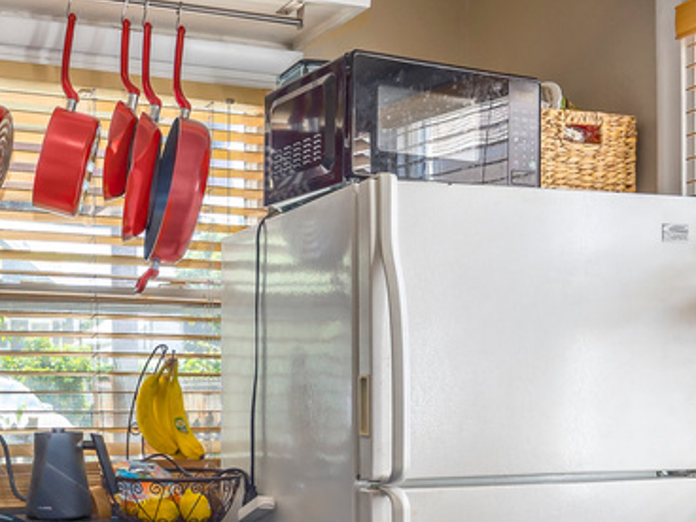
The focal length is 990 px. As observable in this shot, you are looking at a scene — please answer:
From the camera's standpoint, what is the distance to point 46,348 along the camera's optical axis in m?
2.18

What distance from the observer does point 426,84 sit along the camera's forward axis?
200cm

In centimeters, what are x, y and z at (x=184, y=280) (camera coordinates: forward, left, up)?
(237, 39, -5)

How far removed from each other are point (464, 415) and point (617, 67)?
3.41ft

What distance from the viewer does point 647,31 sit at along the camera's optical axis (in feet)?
7.75

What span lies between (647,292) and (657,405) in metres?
0.20

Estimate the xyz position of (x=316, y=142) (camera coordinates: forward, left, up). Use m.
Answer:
(2.03, 0.07, 0.23)

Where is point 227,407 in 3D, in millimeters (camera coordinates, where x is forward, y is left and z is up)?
(2269, 273, -335)

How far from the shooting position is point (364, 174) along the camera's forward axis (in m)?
1.93

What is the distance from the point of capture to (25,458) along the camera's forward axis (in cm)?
211

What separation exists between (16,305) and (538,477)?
116 centimetres

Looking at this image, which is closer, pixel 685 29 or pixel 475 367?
pixel 475 367

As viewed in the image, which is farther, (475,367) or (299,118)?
(299,118)

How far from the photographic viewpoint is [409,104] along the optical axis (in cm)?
199

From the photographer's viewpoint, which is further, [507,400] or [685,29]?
[685,29]

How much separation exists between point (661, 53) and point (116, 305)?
125 centimetres

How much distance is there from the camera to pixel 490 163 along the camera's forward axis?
202 cm

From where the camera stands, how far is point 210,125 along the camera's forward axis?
8.11 ft

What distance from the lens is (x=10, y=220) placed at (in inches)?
85.6

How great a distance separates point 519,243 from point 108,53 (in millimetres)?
1065

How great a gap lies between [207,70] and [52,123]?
581mm
